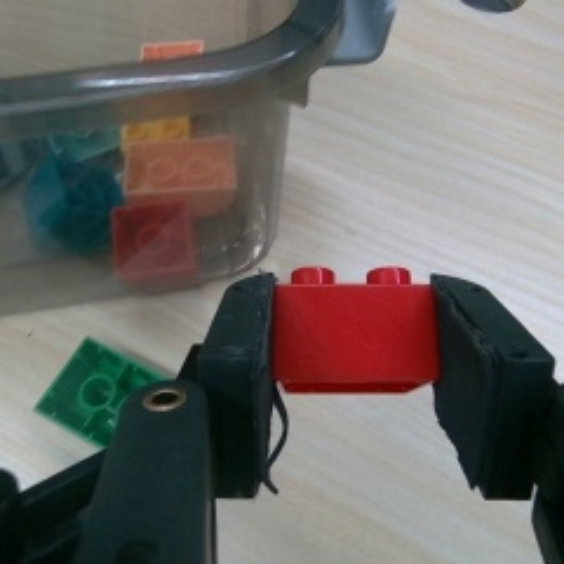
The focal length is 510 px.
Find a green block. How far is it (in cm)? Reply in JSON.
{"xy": [99, 377], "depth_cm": 18.7}
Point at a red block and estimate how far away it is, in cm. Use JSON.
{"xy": [353, 330], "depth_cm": 9.5}
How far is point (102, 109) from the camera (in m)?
0.108
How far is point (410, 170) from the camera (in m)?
0.263
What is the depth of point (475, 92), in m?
0.290
